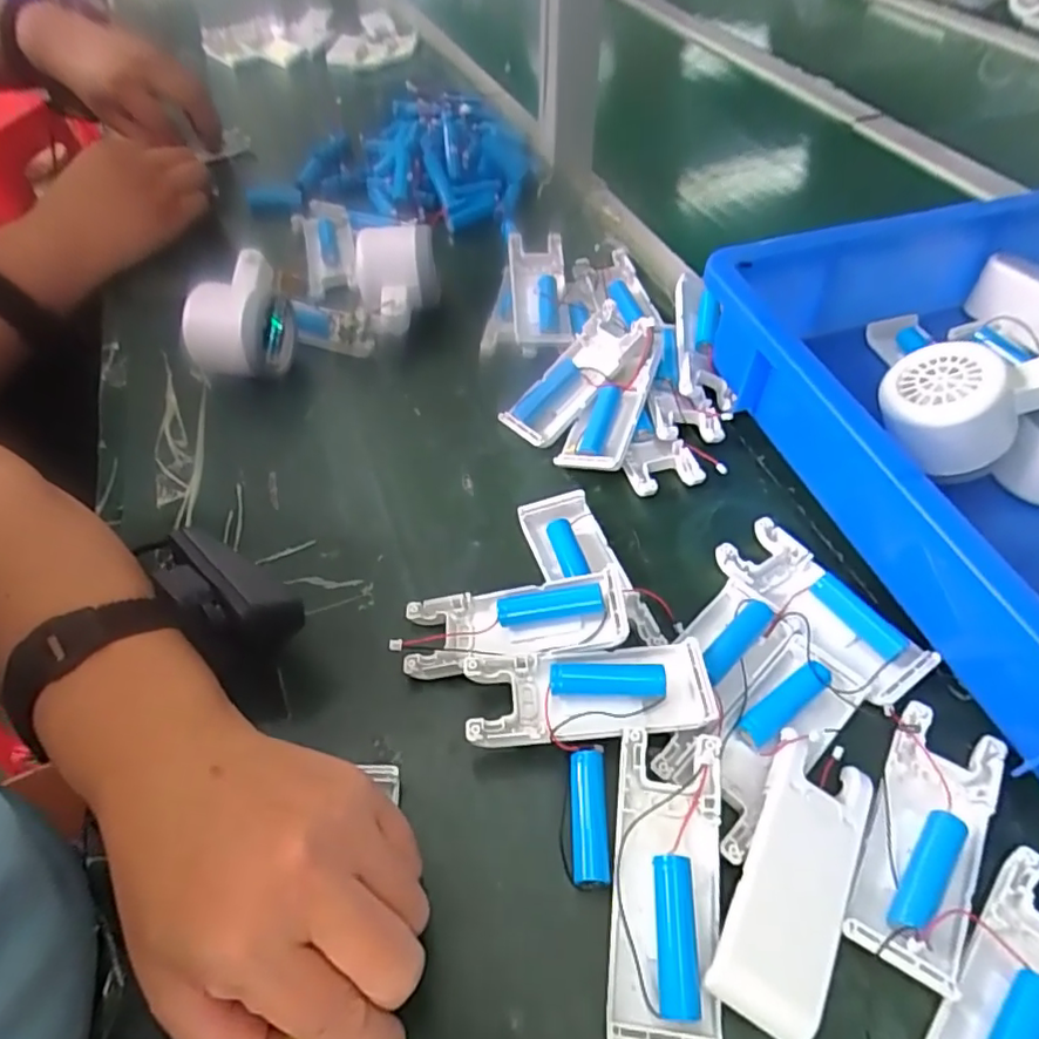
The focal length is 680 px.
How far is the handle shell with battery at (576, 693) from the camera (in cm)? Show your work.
Edge pixels: (465, 726), (718, 705)
Real size ~ 11.2 cm
Apparent size = sqrt((718 - 465)**2 + (726 - 705)**2) = 254 px
Depth = focal length * real size / apparent size = 680 * 11.2 / 254 = 30.0 cm
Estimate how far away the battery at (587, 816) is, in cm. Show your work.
Edge pixels: (585, 748), (592, 886)
Real size ~ 5.7 cm
Apparent size = sqrt((592 - 585)**2 + (886 - 748)**2) = 138 px
Depth = focal length * real size / apparent size = 680 * 5.7 / 138 = 28.1 cm
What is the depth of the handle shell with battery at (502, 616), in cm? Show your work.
Edge pixels: (402, 659), (629, 620)
Real size ~ 11.0 cm
Apparent size = sqrt((629 - 402)**2 + (659 - 620)**2) = 230 px
Depth = focal length * real size / apparent size = 680 * 11.0 / 230 = 32.5 cm
